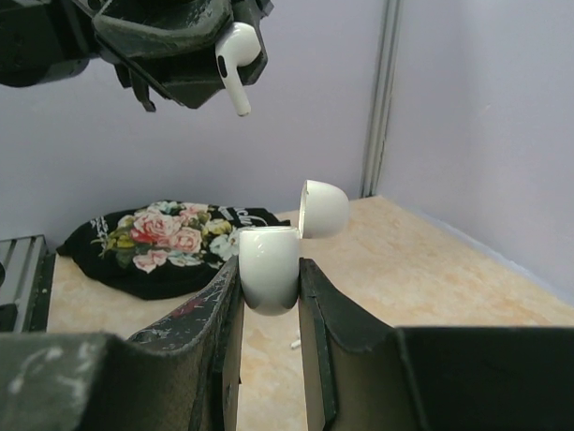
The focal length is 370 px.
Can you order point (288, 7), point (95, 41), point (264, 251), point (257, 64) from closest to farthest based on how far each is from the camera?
1. point (264, 251)
2. point (257, 64)
3. point (95, 41)
4. point (288, 7)

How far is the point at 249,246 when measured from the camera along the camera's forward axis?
117 mm

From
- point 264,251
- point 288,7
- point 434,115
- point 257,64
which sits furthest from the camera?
point 434,115

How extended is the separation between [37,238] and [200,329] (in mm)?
732

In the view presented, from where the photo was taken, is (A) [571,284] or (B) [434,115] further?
(B) [434,115]

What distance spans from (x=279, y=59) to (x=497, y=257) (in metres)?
0.56

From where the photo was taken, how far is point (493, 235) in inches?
26.79

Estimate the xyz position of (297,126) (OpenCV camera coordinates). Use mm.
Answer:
(23, -197, 809)

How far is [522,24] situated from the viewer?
1.857 ft

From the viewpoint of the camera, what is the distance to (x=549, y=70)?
54.4cm

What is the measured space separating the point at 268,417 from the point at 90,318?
0.28m

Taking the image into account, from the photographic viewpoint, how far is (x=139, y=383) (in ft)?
0.14

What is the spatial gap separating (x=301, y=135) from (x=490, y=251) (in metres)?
0.45

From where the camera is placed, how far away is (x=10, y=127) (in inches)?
23.00

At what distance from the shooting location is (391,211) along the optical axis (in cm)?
83.6

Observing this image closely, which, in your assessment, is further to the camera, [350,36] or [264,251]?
[350,36]

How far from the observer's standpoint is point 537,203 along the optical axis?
0.59 meters

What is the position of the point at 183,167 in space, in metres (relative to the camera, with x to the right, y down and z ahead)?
(-0.208, -0.097, 0.734)

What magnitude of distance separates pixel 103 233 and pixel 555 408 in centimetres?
65.8

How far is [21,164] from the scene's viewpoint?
61.2cm

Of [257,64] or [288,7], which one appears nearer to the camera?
[257,64]

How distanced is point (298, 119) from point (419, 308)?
1.544 ft

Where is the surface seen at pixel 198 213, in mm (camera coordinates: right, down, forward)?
(-158, -4, 650)
